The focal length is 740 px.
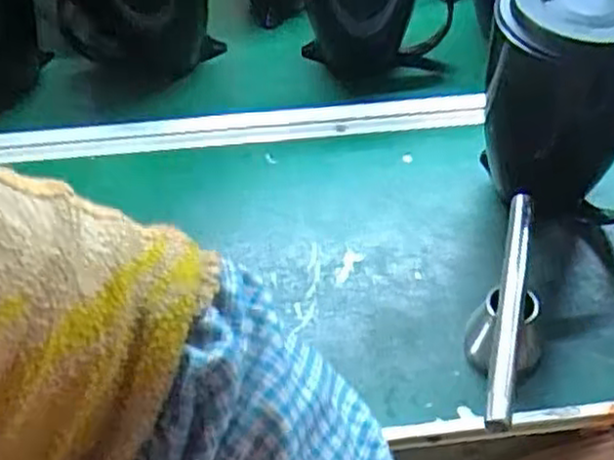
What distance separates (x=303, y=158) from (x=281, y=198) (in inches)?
2.08

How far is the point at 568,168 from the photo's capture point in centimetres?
63.0

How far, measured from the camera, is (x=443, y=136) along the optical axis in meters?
0.74

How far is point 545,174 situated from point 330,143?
8.23 inches

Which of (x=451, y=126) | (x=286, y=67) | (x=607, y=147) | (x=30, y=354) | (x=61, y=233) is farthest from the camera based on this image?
(x=286, y=67)

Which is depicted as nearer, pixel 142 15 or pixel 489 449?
pixel 489 449

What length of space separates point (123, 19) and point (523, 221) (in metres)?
0.51

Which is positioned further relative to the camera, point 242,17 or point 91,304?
point 242,17

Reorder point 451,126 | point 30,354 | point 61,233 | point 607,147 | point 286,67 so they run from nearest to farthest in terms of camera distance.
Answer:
1. point 30,354
2. point 61,233
3. point 607,147
4. point 451,126
5. point 286,67

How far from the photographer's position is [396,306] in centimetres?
59.7

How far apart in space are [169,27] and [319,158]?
0.24 meters

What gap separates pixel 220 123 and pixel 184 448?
22.19 inches

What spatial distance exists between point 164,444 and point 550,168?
19.87 inches

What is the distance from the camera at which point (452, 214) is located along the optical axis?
26.42 inches

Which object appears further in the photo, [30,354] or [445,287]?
[445,287]

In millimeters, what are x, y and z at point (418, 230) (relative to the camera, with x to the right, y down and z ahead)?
(101, 0, 658)

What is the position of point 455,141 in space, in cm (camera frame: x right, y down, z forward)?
(15.0, -8.9, 73.4)

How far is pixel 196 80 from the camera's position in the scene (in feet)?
2.89

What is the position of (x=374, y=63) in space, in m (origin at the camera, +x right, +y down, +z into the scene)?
(0.076, -0.186, 0.818)

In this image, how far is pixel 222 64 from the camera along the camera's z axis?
86.8 cm

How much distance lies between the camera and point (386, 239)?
0.65m

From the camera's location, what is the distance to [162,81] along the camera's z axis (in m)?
0.89

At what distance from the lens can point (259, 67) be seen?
86.3 centimetres
